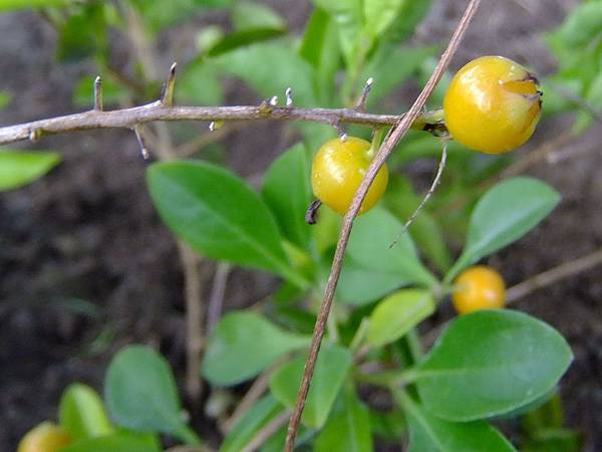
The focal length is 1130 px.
- Give me the range from the camera to the thin twig at 426,195. Measure in inches. Return JSON.
- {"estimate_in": 4.4}
- Report the depth value at the round yellow fruit at 493,104. Measure in inches. Return JSON.
- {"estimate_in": 4.1}
- Tell me which of the branch node at 169,87 and the green leaf at 492,365 sits nearer to the lens. Return JSON.
- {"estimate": "branch node"}
- Tell me how far into the scene the spot at 467,133 sits, measured from the camera. Measure in inches. Return JSON.
- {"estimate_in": 4.1}
